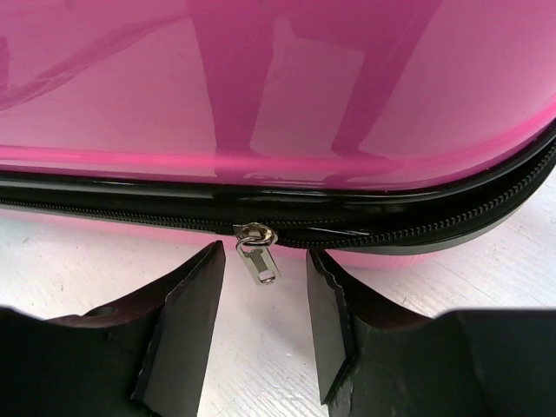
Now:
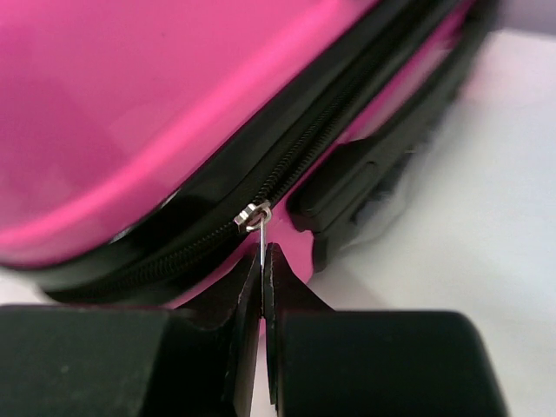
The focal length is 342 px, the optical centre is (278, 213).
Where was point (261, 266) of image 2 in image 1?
on the gripper
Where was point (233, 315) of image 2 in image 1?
on the gripper
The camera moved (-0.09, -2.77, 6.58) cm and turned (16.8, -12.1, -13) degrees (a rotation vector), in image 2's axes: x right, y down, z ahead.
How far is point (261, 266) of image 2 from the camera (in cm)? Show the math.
In image 1: it moves with the camera, so can't triangulate
Depth ≈ 11.9 cm
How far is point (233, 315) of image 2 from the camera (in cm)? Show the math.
In image 1: it moves with the camera, so can't triangulate
Depth ≈ 7.5 cm
